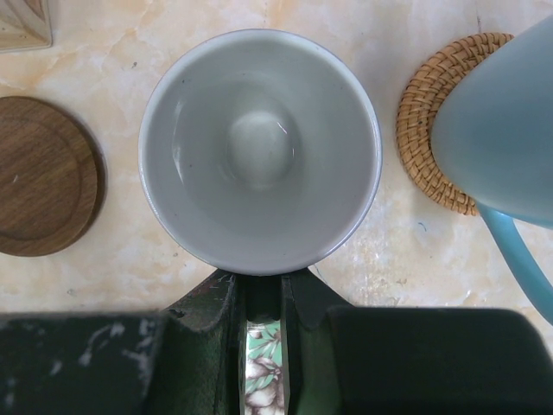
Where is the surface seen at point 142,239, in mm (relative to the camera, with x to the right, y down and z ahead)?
(-79, 17, 198)

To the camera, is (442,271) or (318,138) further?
(442,271)

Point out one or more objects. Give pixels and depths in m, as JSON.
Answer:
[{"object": "woven coaster", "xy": [429, 118], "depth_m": 0.185}, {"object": "grey cup", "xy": [259, 147], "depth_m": 0.136}, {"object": "pale blue cup", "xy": [501, 130], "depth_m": 0.118}]

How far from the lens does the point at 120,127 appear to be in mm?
191

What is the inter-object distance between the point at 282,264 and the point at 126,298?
0.456 feet

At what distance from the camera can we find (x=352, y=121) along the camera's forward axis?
0.342 feet

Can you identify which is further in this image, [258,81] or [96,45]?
[96,45]

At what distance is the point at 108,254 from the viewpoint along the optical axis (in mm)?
199

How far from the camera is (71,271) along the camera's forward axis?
200 mm

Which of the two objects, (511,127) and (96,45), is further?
(96,45)

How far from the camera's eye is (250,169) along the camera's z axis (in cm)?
13.6

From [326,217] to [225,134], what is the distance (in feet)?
0.17

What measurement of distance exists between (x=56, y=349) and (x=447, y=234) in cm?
20.6

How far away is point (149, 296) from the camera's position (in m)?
0.20

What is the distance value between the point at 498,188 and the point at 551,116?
39 mm

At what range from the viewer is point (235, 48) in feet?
0.32

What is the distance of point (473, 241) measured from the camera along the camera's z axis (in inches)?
7.80

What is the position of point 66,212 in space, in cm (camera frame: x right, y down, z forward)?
(-11.9, 0.1, 19.0)
